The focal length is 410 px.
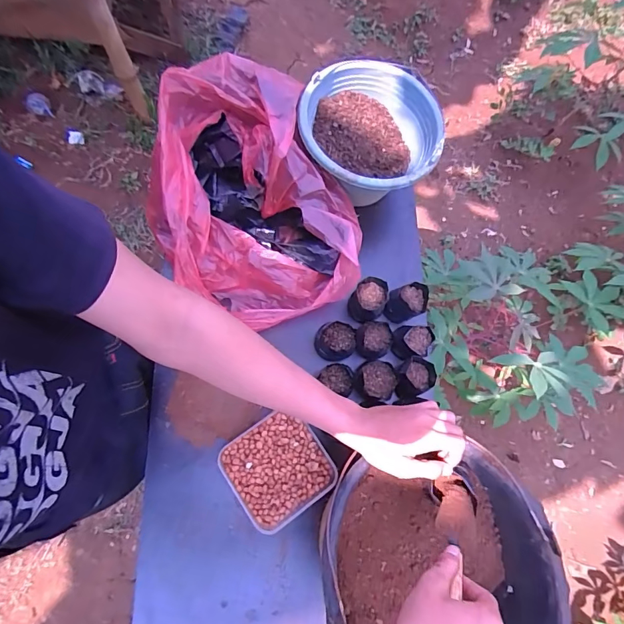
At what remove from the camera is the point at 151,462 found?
664 millimetres

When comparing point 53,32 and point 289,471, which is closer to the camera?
point 289,471

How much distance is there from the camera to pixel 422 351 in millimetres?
727

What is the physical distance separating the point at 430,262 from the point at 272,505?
2.575ft

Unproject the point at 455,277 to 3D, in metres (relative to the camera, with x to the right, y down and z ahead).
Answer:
(0.405, -0.099, 1.153)

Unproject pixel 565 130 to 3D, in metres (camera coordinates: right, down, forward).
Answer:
(1.151, -0.827, 1.858)

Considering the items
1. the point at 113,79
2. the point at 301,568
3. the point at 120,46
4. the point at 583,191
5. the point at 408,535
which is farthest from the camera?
the point at 583,191

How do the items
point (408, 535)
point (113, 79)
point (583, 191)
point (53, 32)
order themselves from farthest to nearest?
point (583, 191)
point (113, 79)
point (53, 32)
point (408, 535)

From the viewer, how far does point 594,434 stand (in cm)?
157.8

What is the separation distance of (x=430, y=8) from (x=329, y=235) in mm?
1914

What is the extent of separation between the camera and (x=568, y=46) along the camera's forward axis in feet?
4.58

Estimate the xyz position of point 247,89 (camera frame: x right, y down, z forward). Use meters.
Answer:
(-0.107, -0.372, 0.683)

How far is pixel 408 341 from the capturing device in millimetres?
720

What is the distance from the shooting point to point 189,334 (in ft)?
1.17

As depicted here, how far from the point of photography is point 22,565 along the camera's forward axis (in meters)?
1.26

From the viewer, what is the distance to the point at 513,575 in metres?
0.55

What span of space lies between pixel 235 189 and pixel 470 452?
611 millimetres

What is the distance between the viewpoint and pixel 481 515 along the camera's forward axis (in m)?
0.56

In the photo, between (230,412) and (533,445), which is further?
(533,445)

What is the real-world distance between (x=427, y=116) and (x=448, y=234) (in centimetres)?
98.4

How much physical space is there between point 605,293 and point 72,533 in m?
1.88

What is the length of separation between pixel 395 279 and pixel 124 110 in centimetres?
132.9

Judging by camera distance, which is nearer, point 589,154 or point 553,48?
point 553,48
